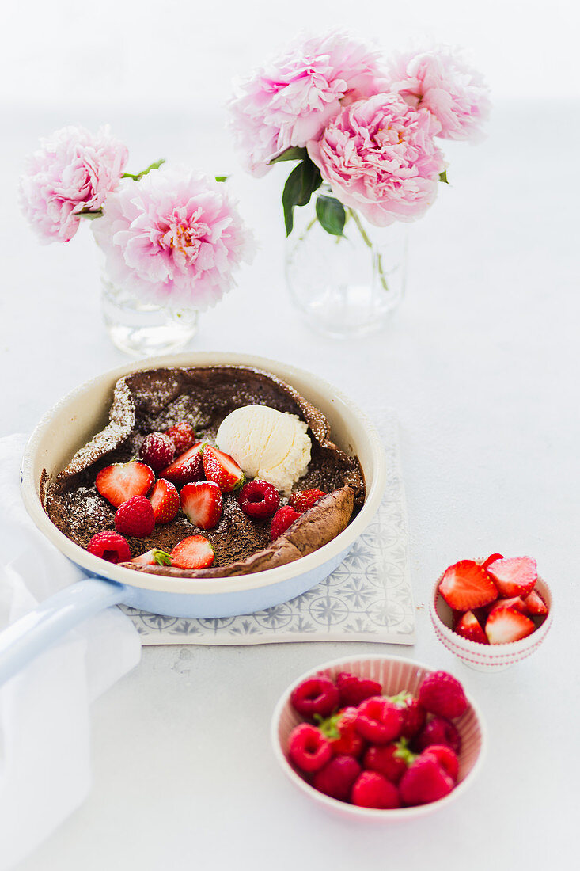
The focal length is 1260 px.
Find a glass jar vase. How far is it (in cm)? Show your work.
Pixel: (345, 272)
Edges: (294, 210), (387, 318)
Size in pixels = √((387 − 294)² + (318 − 210)²) = 143 px
Physical size ≈ 11.4 cm
Distance from the camera = focal length × physical size ÷ size in pixels = 1260 × 11.4 ÷ 143 = 100.4 cm
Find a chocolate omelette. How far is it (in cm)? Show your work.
Pixel: (206, 416)
Edges: (75, 454), (362, 486)
Size in pixels = √((362 − 75)² + (486 − 454)²) = 289 px
Physical size ≈ 19.1 cm
Distance from the camera = focal length × physical size ÷ size in pixels = 1260 × 19.1 ÷ 289 = 83.3 cm
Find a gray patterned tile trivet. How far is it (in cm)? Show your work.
Pixel: (335, 599)
Edges: (144, 643), (407, 546)
Size in pixels = √((407 − 144)² + (643 − 546)²) = 280 px
Physical size ≈ 17.4 cm
Distance from the camera = focal length × physical size ÷ size in pixels = 1260 × 17.4 ÷ 280 = 78.3 cm
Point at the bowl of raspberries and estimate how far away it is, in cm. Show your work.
Pixel: (379, 738)
Edges: (273, 728), (483, 747)
Size in pixels = √((483 − 273)² + (747 − 728)²) = 211 px
Physical size ≈ 11.2 cm
Distance from the camera = focal length × physical size ÷ size in pixels = 1260 × 11.2 ÷ 211 = 66.9 cm
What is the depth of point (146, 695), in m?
0.74
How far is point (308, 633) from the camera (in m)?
0.76
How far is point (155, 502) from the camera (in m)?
0.80
